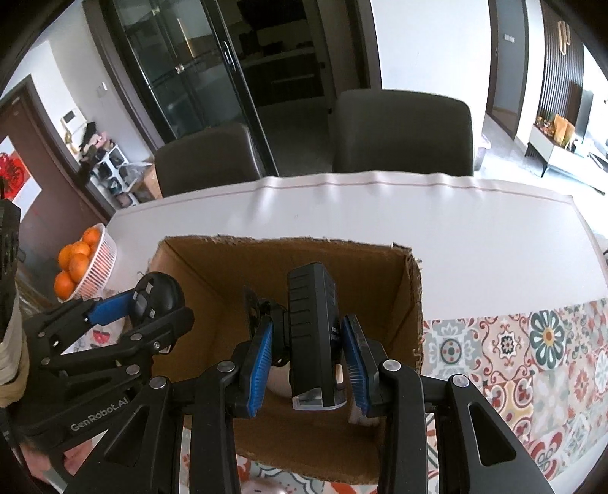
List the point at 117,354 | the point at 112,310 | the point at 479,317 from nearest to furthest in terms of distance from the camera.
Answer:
the point at 117,354, the point at 112,310, the point at 479,317

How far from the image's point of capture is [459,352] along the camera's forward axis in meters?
0.224

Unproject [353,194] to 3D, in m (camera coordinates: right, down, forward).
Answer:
(0.082, -0.120, 0.401)

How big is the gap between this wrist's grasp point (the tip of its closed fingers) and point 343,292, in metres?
0.088

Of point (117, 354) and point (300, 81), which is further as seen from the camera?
point (300, 81)

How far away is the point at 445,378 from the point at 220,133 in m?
0.626

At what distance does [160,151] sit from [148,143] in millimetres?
1127

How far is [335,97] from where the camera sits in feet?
3.763

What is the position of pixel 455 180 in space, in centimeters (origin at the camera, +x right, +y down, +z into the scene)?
(29.0, -16.0, 37.3)

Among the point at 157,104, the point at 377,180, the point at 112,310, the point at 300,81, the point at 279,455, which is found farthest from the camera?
the point at 300,81

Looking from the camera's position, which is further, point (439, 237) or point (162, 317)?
point (439, 237)

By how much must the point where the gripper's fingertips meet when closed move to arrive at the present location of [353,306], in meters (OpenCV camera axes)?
(0.046, 0.010, 0.104)

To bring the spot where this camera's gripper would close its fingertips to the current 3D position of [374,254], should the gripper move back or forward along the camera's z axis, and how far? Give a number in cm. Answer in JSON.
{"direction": "forward", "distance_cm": 2.3}

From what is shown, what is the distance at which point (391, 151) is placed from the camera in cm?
51.4

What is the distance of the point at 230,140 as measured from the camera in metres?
0.472

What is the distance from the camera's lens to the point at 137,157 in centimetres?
132.2

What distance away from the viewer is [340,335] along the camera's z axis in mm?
107

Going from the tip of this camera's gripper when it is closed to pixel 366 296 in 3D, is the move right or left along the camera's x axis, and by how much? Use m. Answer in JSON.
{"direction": "right", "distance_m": 0.052}

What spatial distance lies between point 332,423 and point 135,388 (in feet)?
0.654

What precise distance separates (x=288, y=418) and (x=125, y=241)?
59.8 cm

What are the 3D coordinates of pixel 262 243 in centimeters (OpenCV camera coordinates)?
(-3.5, -1.4, 17.6)

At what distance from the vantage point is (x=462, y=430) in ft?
0.135

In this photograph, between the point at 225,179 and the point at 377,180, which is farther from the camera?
the point at 225,179

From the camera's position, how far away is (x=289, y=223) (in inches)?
15.42

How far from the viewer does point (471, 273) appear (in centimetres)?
27.3

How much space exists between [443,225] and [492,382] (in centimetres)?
24.6

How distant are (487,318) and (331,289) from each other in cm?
26.0
